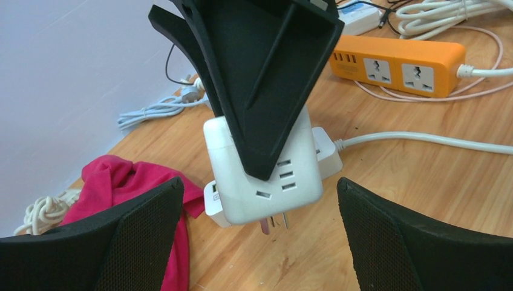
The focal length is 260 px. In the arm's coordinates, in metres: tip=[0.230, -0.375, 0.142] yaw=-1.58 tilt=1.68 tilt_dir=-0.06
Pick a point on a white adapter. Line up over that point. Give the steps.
White adapter: at (255, 198)
Going straight down, the gripper lands at: (259, 180)
Error right in the image ~ 0.001 m
Error up in the image ~ -0.017 m
Image right, in the arm's axes = (cos(yaw), sin(yaw)) = (cos(-1.58), sin(-1.58)) = (-0.009, -1.000)
Image up, in the arm's axes = (-sin(yaw), cos(yaw)) = (1.000, -0.009)
Move = error right * image right + error up * image up = 0.001 * (-0.009, -1.000) + (-0.017) * (1.000, -0.009) = (-0.017, -0.001) m
Goal = tip + move = (0.230, -0.375) + (-0.017, -0.001) = (0.213, -0.376) m
Length of the move = sqrt((-0.017)**2 + (-0.001)**2) = 0.017 m
Lined up to begin with (within 0.02 m)? 0.017 < 0.02, so yes
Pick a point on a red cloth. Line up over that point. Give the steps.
Red cloth: at (118, 179)
Going straight down, the gripper lands at: (259, 180)
Error right in the image ~ -0.230 m
Error up in the image ~ 0.117 m
Image right, in the arm's axes = (cos(yaw), sin(yaw)) = (cos(-1.58), sin(-1.58)) = (-0.009, -1.000)
Image up, in the arm's axes = (-sin(yaw), cos(yaw)) = (1.000, -0.009)
Move = error right * image right + error up * image up = -0.230 * (-0.009, -1.000) + 0.117 * (1.000, -0.009) = (0.119, 0.229) m
Goal = tip + move = (0.230, -0.375) + (0.119, 0.229) = (0.349, -0.146) m
Length of the move = sqrt(0.119**2 + 0.229**2) = 0.258 m
Lined up to begin with (within 0.02 m)? 0.258 >= 0.02, so no
